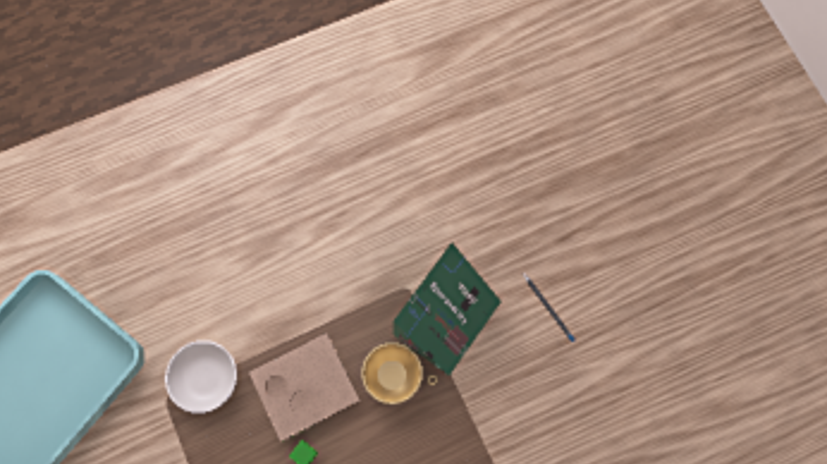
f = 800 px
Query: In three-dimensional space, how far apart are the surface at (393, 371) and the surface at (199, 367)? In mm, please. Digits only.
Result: 283
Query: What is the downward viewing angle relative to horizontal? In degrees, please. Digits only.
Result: 75
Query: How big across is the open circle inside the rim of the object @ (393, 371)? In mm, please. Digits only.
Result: 80
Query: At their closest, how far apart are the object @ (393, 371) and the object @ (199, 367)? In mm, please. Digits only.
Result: 180
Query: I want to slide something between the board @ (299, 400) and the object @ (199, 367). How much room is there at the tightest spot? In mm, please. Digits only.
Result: 19
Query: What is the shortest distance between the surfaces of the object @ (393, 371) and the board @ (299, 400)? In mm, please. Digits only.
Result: 19
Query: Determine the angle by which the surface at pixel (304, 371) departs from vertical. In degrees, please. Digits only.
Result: 90
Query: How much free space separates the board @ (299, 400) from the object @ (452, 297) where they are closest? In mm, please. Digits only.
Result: 86
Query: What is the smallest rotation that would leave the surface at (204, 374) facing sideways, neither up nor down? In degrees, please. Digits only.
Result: 89
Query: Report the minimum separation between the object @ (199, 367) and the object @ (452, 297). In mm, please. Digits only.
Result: 231
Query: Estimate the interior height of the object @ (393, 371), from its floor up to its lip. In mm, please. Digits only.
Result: 33
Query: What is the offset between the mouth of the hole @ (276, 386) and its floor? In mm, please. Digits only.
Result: 9
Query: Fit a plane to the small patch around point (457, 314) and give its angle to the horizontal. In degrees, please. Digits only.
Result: 50
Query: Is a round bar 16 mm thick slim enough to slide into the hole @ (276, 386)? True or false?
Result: True
